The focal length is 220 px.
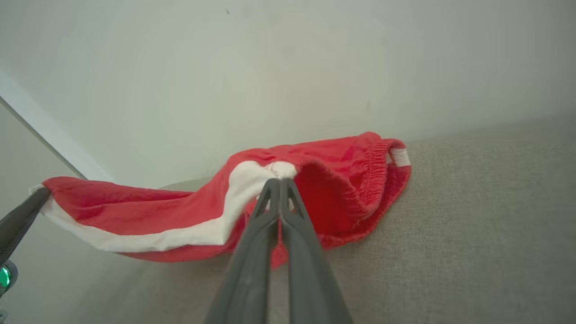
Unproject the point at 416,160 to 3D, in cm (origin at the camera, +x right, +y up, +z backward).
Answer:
(11.6, -0.1, -19.6)

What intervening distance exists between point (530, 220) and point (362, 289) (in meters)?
0.107

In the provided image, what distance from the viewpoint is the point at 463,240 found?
0.128 m

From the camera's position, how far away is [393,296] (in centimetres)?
12.0

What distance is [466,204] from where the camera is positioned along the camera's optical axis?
145mm

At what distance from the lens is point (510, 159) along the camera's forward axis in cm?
15.9

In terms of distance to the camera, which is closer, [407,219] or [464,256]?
[464,256]

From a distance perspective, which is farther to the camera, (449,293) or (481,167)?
(481,167)

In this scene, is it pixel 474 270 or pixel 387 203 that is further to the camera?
pixel 387 203

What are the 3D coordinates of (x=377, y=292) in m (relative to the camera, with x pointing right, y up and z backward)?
(0.052, -0.076, -0.124)

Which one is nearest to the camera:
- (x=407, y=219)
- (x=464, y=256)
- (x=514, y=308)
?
(x=514, y=308)

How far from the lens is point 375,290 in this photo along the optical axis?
12.6 cm

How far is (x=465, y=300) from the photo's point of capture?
10.5 cm

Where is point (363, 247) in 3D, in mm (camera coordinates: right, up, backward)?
(52, -60, -149)

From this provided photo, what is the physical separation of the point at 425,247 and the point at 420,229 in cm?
1.3

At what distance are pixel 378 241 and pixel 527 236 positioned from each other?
0.081m

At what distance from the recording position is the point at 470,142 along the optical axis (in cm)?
19.0

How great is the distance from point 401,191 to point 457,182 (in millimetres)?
39

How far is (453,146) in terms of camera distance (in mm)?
194

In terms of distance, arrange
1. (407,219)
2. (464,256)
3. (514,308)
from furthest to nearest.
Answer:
(407,219) → (464,256) → (514,308)

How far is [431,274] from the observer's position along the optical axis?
0.395ft

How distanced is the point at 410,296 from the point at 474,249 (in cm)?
4.7

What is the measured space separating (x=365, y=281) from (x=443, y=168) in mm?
114
